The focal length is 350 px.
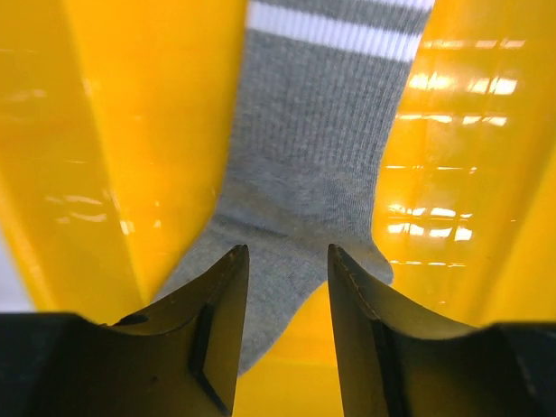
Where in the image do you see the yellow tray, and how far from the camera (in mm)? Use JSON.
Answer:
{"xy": [117, 126], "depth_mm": 171}

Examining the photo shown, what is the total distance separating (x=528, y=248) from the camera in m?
0.179

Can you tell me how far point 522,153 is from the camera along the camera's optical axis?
0.159 meters

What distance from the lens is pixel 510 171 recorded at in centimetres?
16.3

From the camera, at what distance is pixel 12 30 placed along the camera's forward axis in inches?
5.03

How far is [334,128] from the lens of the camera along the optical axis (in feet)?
0.522

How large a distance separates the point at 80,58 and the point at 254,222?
10.8cm

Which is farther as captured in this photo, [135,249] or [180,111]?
[135,249]

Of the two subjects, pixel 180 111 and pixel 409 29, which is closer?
pixel 409 29

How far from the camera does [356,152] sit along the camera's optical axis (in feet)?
0.537

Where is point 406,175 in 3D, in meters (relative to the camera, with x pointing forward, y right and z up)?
(0.170, 0.062, 0.016)

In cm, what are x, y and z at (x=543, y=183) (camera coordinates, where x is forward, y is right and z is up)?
(16.4, 12.7, 1.2)

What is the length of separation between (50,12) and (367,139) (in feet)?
0.466

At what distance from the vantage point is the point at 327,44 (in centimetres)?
14.3

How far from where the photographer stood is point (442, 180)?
169 mm

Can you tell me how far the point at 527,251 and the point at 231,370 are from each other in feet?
0.538

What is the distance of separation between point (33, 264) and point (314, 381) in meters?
0.173

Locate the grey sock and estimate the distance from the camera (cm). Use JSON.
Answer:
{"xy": [307, 144], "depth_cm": 16.4}

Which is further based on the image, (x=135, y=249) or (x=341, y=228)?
(x=135, y=249)
